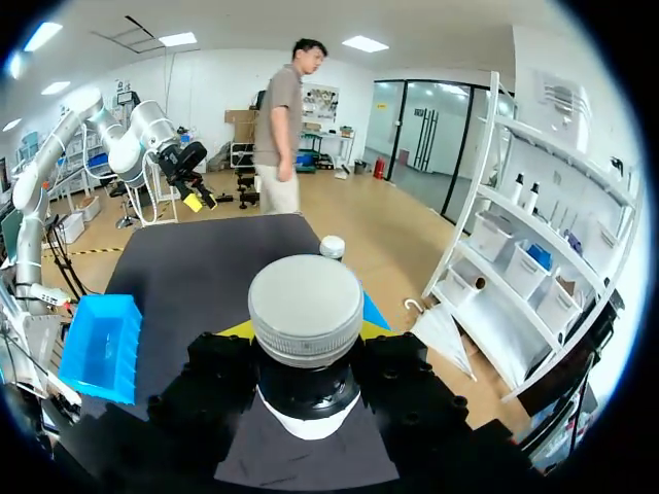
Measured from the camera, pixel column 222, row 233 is 0.68 meters away.
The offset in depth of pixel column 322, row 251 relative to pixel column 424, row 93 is -2.49 meters.
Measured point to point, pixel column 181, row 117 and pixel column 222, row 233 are 3.86 meters apart.
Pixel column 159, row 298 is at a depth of 0.41 meters.
